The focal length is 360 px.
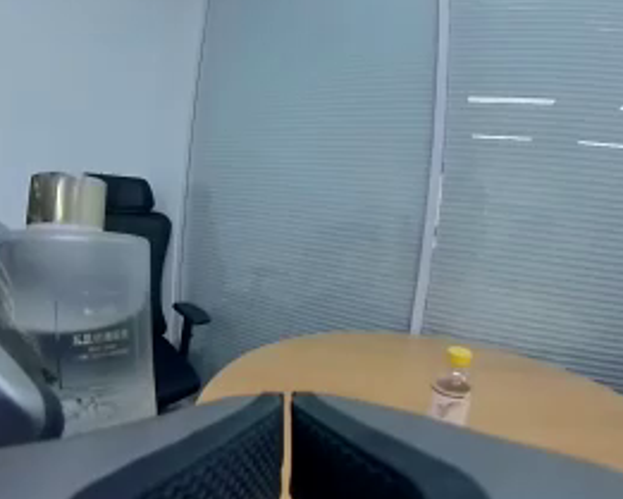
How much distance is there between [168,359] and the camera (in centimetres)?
139.1

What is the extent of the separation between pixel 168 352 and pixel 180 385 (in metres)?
0.22

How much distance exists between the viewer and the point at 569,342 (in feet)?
3.27

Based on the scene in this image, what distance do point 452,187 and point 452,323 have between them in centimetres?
43.9

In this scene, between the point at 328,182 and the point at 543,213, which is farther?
the point at 328,182

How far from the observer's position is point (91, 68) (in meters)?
1.27

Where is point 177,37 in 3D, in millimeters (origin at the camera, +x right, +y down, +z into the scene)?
(-651, -1039, 1517)

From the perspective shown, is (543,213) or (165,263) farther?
(165,263)

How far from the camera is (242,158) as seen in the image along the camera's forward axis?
4.702ft

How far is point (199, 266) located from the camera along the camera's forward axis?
5.169ft

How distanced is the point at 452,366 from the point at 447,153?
2.506 feet

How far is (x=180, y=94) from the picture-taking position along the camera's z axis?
1.53 meters

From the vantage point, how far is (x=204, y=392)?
666mm

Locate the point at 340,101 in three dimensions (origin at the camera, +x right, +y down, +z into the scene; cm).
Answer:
(10.9, -53.4, 123.9)

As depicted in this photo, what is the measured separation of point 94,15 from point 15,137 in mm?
647

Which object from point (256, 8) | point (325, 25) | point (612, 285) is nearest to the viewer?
point (612, 285)

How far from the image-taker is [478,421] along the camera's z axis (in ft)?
2.17

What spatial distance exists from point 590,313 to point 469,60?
34.63 inches

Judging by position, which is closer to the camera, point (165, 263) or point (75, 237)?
point (75, 237)

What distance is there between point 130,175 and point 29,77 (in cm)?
61.2

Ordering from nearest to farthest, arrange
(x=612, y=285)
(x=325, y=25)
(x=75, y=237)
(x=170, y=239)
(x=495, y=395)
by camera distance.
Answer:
(x=75, y=237), (x=495, y=395), (x=612, y=285), (x=325, y=25), (x=170, y=239)

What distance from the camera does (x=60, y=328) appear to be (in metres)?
0.11

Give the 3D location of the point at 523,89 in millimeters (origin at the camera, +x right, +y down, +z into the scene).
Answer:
(674, -484, 985)
